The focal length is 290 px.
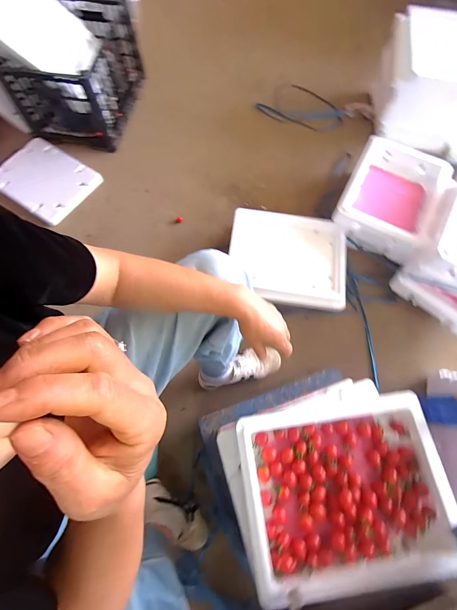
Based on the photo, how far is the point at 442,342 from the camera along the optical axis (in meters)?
0.876

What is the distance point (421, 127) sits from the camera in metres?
1.069

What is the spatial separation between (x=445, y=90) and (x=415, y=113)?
99 millimetres

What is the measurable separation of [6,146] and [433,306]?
1.686 metres

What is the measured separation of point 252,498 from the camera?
52.4cm

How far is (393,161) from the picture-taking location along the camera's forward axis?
3.238ft

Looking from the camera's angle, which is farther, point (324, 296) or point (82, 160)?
point (82, 160)

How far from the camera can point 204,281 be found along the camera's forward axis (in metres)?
0.439

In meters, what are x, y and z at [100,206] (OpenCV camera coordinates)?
(-0.483, -0.369, 1.053)

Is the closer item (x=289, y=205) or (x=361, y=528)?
(x=361, y=528)

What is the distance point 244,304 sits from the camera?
1.473ft

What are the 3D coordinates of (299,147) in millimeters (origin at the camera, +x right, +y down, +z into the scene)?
(296, -656, 1170)

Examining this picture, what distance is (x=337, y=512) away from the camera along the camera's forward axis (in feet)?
1.721

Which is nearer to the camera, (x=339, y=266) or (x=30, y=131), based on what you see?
(x=339, y=266)

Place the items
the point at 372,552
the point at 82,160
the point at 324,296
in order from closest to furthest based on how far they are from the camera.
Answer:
the point at 372,552 < the point at 324,296 < the point at 82,160

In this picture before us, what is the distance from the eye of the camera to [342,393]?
59.6cm

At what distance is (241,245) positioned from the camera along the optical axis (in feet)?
2.980

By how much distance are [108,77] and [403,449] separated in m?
1.384

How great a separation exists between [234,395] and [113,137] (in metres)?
1.053

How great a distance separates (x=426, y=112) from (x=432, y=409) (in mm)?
1034

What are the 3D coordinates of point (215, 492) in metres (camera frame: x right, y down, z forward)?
(-0.034, 0.459, 0.734)

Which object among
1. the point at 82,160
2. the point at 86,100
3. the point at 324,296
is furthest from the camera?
the point at 82,160

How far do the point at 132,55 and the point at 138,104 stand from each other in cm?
17.0
